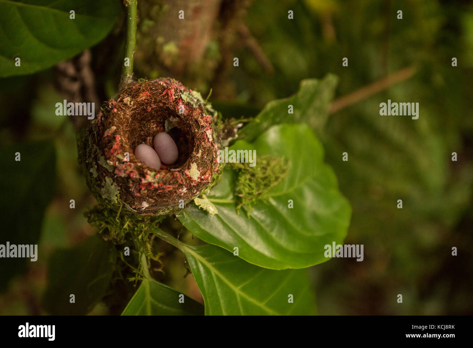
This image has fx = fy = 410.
Input: the white egg located at (165, 148) or the spot at pixel (191, 181) nearer to camera
Output: spot at pixel (191, 181)
Input: Looking at this photo, is the spot at pixel (210, 268) or the spot at pixel (57, 280) farther from where the picture was taken?
Output: spot at pixel (57, 280)
Input: How far is the green leaf located at (274, 215) from me, looking through this camera? (in cm) Leave out the unit.
Output: 14.7
Input: Give me the range from the camera to the spot at pixel (235, 169). (in cm) Leave out the unit.
Output: 14.2
Input: Please compute the straight-line distance between the white egg located at (165, 148) and the green leaf located at (274, 215). (in cm) Leave out the unit.
Output: 4.6
Input: What is the direct line distance between the spot at pixel (191, 181) and the spot at pixel (57, 280)? (in cm) Leave out the unit.
Output: 11.1
